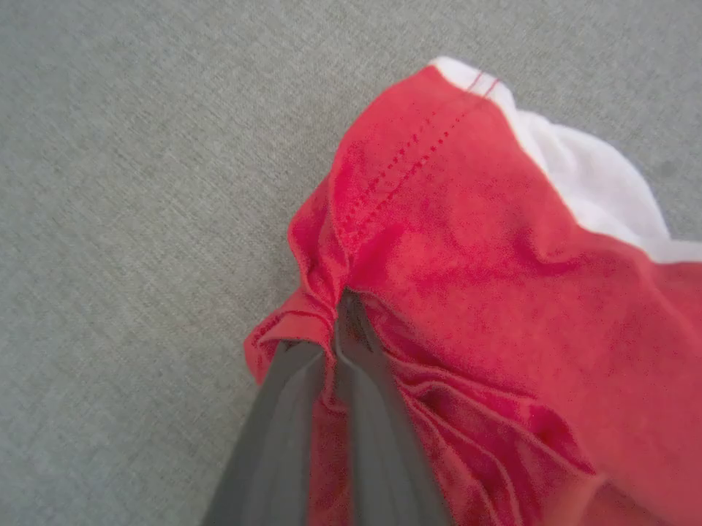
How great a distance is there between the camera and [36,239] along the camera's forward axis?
0.109 m

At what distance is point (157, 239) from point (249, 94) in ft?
0.200

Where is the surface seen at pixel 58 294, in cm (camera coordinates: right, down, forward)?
(-9.5, 1.0, 10.7)

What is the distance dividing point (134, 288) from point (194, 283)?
0.063 feet

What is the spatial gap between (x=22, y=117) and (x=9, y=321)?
0.236ft

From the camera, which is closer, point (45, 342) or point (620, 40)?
point (45, 342)

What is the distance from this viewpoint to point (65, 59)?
0.390 ft

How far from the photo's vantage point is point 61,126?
11.5cm

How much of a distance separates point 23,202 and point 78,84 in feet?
0.153

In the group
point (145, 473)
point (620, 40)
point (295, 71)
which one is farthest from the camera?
point (620, 40)

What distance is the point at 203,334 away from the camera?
111 millimetres

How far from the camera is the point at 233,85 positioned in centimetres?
12.6

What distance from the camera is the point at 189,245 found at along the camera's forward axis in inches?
4.51

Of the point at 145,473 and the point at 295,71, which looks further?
the point at 295,71

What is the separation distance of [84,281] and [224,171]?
0.058 metres

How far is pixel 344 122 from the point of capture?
0.426ft

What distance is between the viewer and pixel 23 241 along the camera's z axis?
0.355 ft

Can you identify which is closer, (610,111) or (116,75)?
(116,75)

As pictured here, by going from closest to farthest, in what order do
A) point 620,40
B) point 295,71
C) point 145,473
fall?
1. point 145,473
2. point 295,71
3. point 620,40

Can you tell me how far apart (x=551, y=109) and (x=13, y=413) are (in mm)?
217

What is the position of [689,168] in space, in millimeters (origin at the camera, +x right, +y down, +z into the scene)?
(134, -38, 151)

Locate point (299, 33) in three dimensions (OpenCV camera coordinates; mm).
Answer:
(-19, -87, 134)

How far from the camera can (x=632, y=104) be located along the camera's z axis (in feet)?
0.502
